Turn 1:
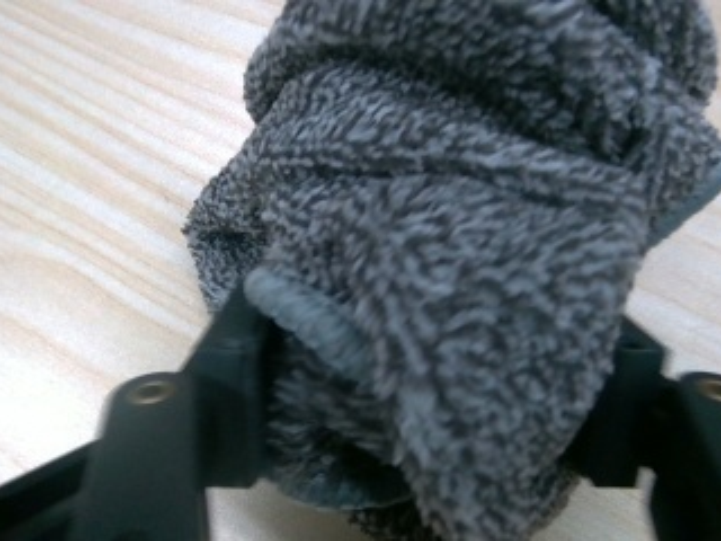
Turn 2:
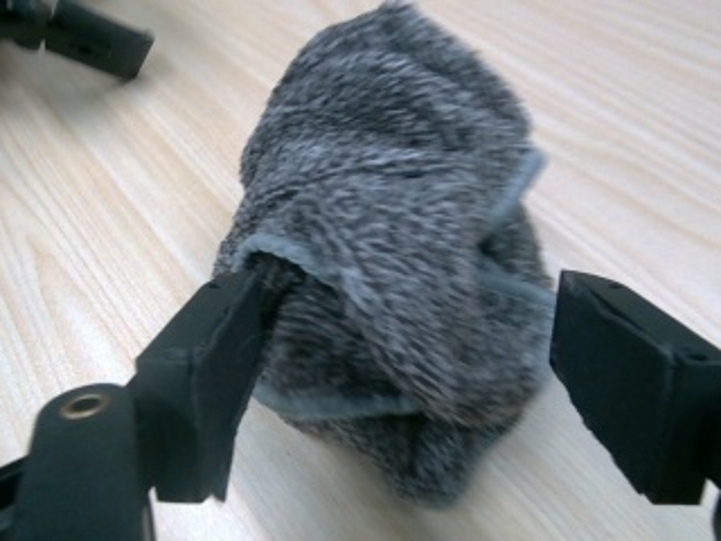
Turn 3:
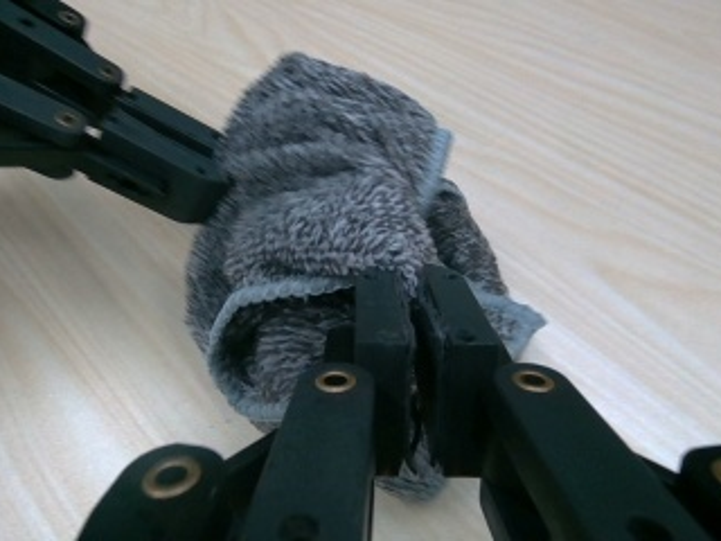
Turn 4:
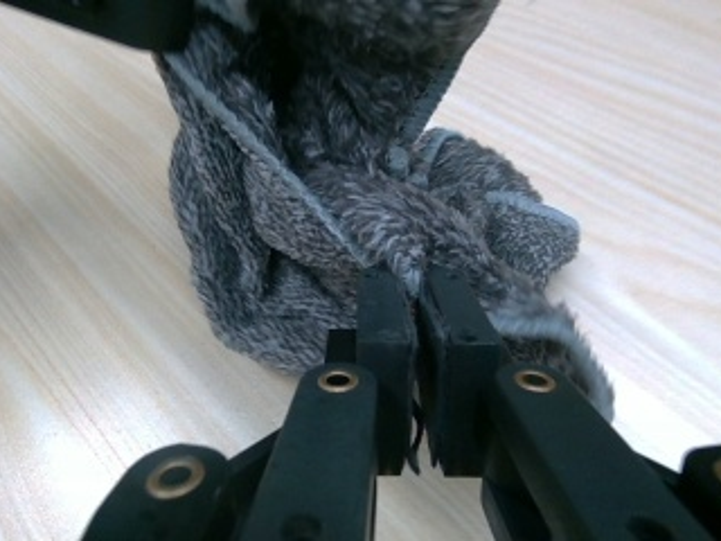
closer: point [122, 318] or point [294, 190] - Point [294, 190]
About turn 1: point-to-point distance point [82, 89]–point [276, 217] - 5 inches
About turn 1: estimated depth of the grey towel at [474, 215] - 2 inches
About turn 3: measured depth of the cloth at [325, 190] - 5 inches
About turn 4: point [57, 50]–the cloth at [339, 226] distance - 11 inches
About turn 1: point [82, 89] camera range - 6 inches
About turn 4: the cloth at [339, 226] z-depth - 4 inches
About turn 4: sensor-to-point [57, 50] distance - 11 inches
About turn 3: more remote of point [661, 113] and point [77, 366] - Point [661, 113]
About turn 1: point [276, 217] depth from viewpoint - 3 inches
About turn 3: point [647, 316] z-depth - 7 inches
